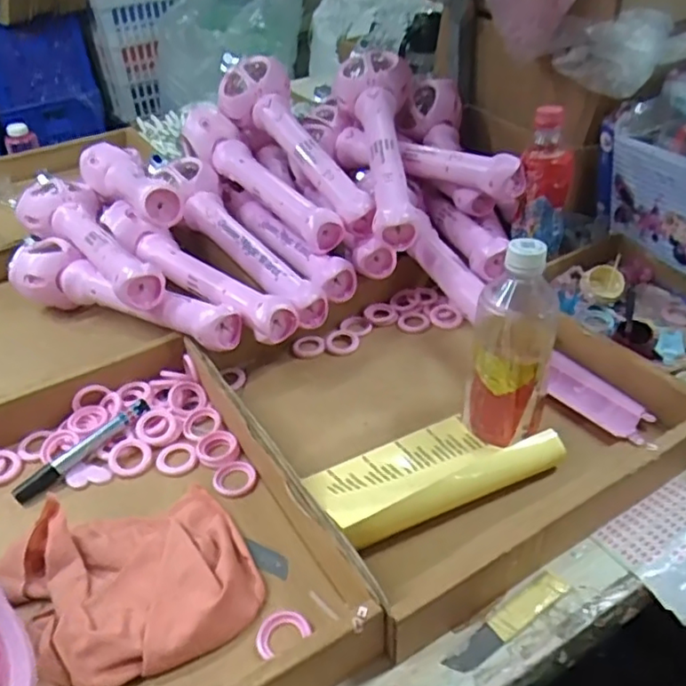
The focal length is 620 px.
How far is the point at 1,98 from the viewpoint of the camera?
79.23 inches

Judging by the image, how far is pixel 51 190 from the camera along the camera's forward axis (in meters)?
0.787

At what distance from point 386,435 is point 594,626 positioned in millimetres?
229

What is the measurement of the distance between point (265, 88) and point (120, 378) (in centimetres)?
41.8

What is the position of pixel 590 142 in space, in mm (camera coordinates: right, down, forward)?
(300, -243, 755)

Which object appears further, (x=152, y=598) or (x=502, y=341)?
(x=502, y=341)

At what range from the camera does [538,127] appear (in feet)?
2.259

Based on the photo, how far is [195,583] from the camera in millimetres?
446

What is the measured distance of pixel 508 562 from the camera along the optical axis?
1.427 ft

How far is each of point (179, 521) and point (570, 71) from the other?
63.2 centimetres

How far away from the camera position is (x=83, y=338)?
0.747 meters

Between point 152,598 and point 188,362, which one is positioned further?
point 188,362

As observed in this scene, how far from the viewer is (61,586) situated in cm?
45.9

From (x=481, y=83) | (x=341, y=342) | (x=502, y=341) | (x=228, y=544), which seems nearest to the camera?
(x=228, y=544)

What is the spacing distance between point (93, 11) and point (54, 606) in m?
2.011

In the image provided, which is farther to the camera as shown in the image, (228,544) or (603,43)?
(603,43)

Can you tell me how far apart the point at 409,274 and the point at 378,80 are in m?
0.249

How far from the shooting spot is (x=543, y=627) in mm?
436

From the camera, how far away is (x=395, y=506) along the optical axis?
0.470 m

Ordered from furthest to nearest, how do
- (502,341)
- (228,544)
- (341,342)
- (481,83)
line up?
(481,83)
(341,342)
(502,341)
(228,544)

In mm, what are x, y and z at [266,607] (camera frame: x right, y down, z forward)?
(-55, 190, 449)

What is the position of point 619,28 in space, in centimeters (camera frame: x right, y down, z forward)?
(29.4, -33.4, 66.4)

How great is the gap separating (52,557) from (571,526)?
39.1 centimetres
